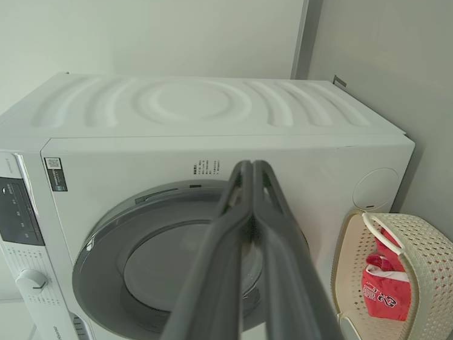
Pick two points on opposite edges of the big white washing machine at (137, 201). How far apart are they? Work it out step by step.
Real size: about 73.1 cm
Endpoints: (0, 244), (390, 124)
Size in pixels = sqrt((390 - 0)^2 + (244 - 124)^2) = 408 px
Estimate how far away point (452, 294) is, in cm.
41.6
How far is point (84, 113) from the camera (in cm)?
51.7
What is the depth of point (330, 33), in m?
0.897
